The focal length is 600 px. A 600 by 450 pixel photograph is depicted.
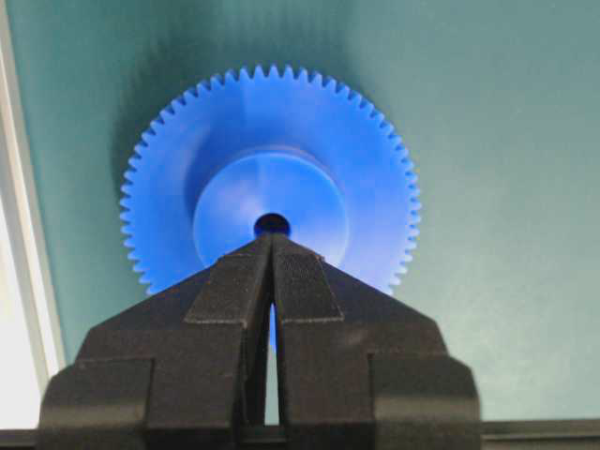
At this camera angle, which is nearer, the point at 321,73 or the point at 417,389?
the point at 417,389

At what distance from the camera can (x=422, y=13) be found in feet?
0.684

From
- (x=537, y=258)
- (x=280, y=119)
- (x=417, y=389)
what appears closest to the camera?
(x=417, y=389)

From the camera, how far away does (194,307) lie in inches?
4.12

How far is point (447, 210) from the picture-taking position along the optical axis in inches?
9.14

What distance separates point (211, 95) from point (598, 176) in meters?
0.151

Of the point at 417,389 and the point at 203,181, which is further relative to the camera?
the point at 203,181

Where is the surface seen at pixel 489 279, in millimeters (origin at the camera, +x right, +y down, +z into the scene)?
(82, 24, 242)

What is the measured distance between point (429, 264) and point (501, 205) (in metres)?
0.036

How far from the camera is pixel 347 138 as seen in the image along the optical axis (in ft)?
0.681

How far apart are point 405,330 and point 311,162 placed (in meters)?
0.116

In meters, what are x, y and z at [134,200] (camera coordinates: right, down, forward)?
(-0.055, -0.007, 0.212)

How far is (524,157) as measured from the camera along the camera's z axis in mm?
227

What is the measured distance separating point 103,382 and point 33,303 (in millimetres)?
153

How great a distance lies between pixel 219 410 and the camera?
0.273ft

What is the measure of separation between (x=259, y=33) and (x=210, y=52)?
0.018 meters

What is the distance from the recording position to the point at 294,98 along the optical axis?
8.00 inches

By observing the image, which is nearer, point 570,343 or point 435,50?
point 435,50

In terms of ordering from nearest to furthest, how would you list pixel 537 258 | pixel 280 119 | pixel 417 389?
pixel 417 389 → pixel 280 119 → pixel 537 258

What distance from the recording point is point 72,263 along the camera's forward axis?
0.233m

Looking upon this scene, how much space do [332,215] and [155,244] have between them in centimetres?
6.5

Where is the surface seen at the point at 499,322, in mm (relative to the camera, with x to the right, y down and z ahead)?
(88, 42, 249)

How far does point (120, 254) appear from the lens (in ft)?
0.763
